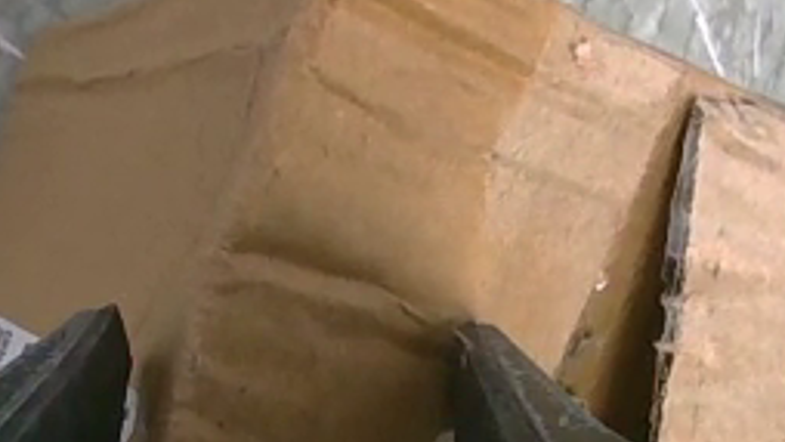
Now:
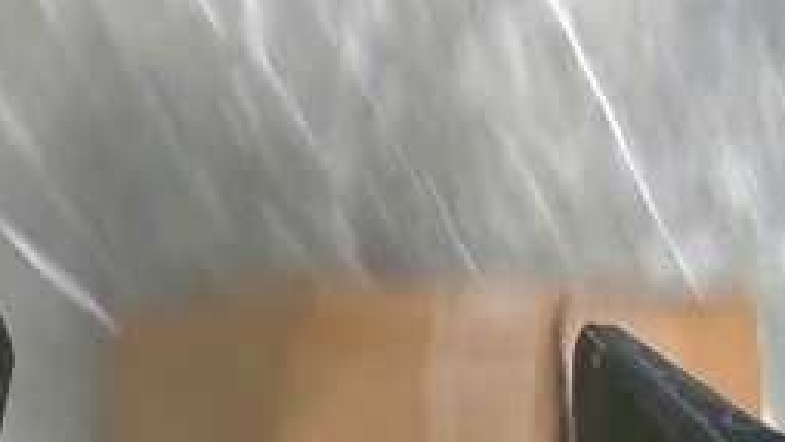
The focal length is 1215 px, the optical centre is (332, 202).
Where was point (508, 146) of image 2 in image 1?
out of view
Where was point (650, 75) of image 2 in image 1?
out of view
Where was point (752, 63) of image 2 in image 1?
out of view
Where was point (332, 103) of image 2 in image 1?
out of view
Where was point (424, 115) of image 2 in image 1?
out of view
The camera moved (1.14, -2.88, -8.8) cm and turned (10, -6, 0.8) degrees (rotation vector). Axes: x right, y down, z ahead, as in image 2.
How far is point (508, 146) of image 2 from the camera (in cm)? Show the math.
Same point in image 1: out of view, so can't triangulate
Depth ≈ 40.5 cm
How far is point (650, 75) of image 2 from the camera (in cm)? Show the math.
Same point in image 1: out of view, so can't triangulate
Depth ≈ 43.1 cm
